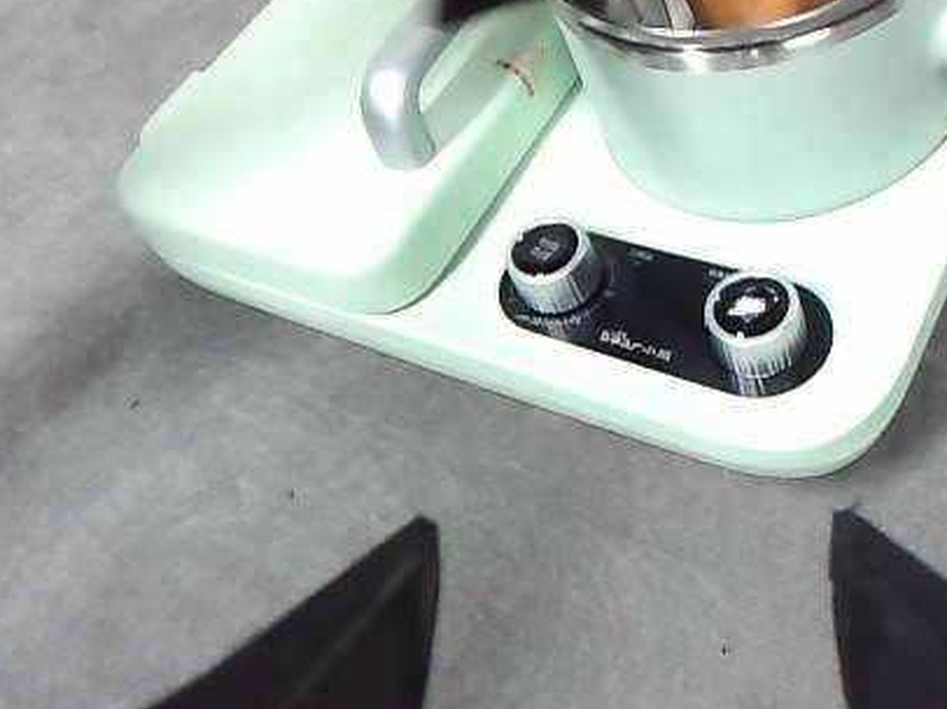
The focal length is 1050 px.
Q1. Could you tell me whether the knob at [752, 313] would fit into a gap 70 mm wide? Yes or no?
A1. Yes.

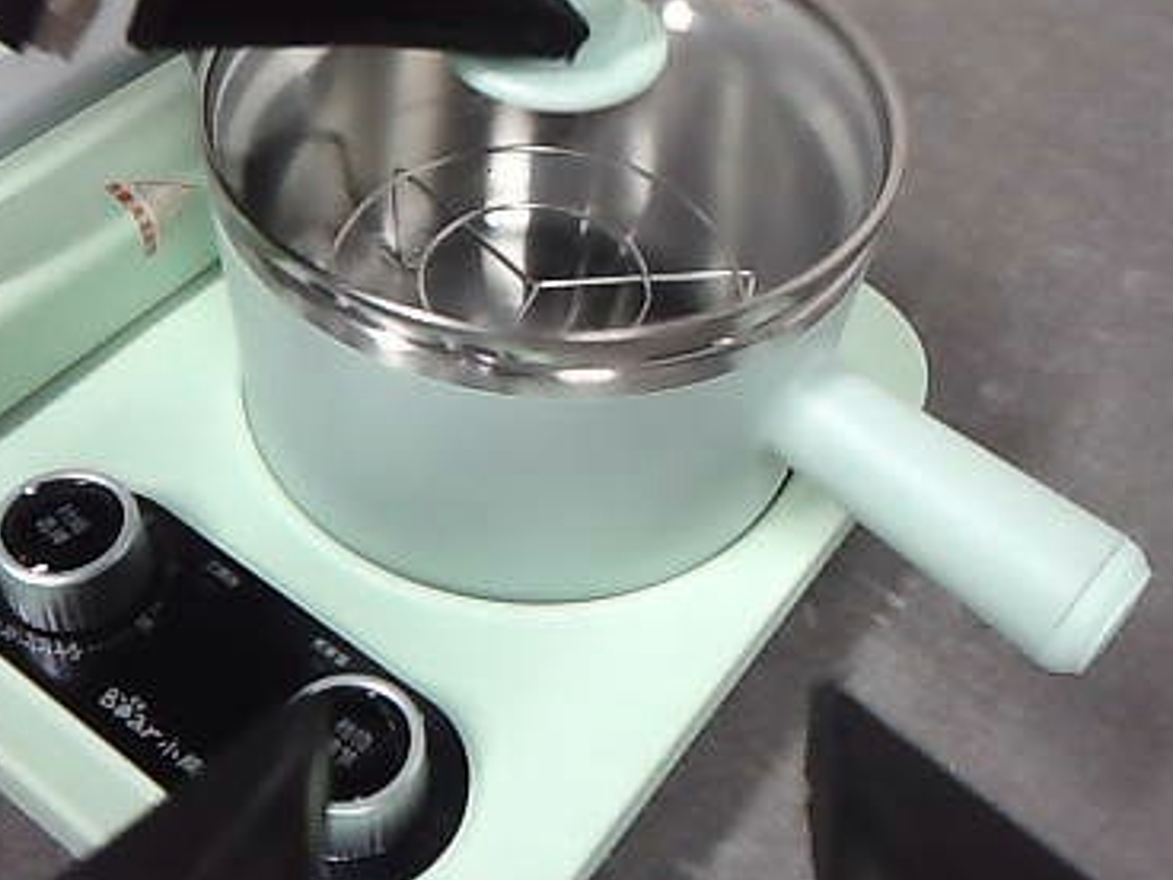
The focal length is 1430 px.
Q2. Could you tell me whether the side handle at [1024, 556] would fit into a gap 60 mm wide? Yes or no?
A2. Yes.

